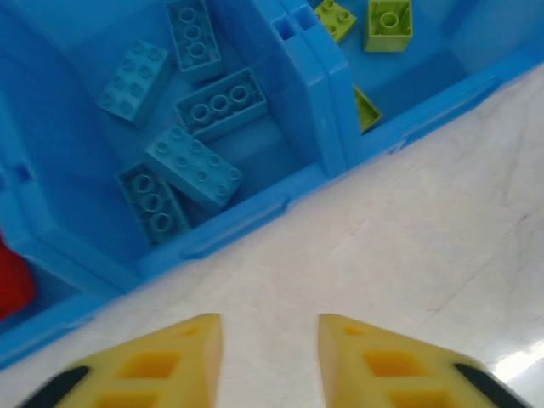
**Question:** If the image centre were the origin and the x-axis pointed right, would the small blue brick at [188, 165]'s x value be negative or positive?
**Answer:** negative

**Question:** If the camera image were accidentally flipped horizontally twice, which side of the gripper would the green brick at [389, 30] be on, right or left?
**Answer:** right

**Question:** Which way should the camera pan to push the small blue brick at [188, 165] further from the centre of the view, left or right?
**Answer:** right

